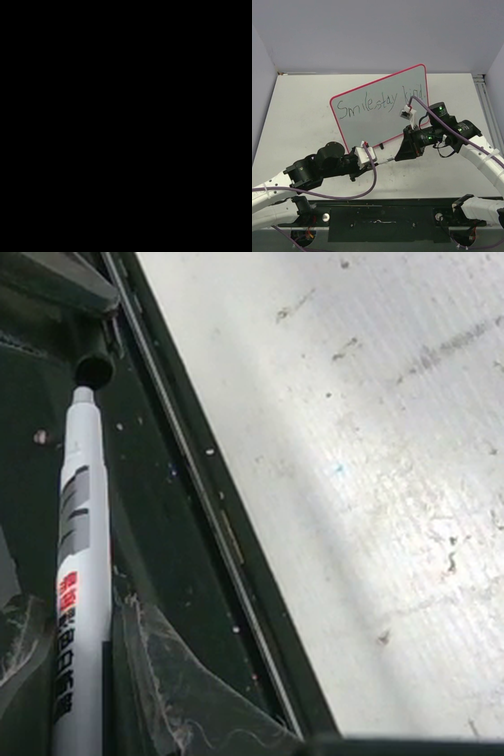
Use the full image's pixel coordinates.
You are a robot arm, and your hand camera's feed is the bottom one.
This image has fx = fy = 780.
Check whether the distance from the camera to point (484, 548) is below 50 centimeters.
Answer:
Yes
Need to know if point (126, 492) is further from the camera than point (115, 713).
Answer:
Yes
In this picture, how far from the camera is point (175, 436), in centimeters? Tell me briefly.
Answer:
Point (175, 436) is at a depth of 41.4 centimeters.
